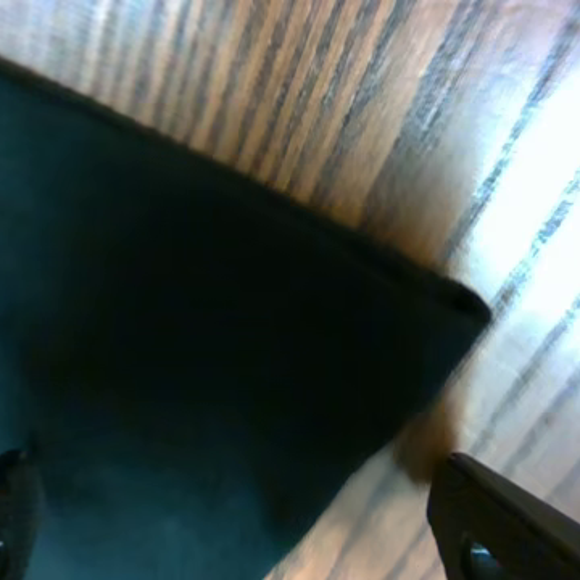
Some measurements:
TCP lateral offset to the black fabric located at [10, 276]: 3 cm to the left
